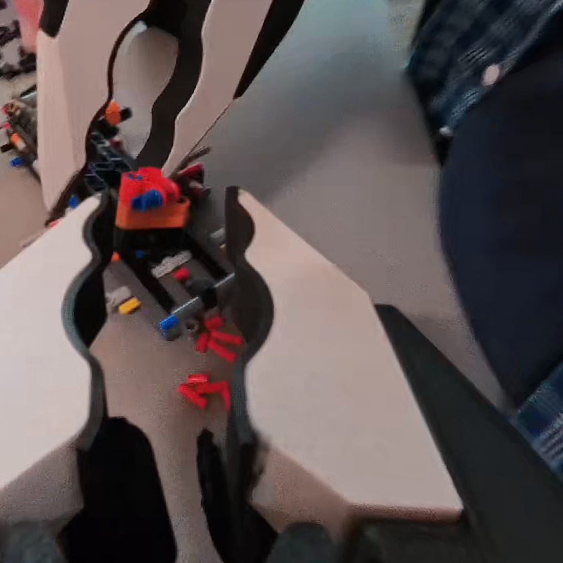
Work out how far the surface at [208, 166] is from the camera's viewpoint.
(A) 189 millimetres (B) 329 millimetres
-> B
Is the distance from the camera to the surface at [185, 201] smaller than the distance from the camera to the surface at [300, 193]?
(A) No (B) Yes
-> B
i need the depth for the surface at [468, 449]
(A) 77 millimetres (B) 157 millimetres
-> A
Depth to the surface at [34, 226], please.
(A) 125 millimetres (B) 291 millimetres (C) 191 millimetres
-> B
Where along the depth axis is the surface at [462, 11], counting from the camera?
(A) 77 millimetres (B) 329 millimetres (C) 38 millimetres (D) 159 millimetres
-> B
Depth reading at the surface at [4, 399]?
(A) 113 millimetres (B) 70 millimetres
-> B
how far apart the surface at [468, 449] and the surface at [4, 399]
(A) 37 millimetres (B) 21 millimetres (C) 63 millimetres
-> C
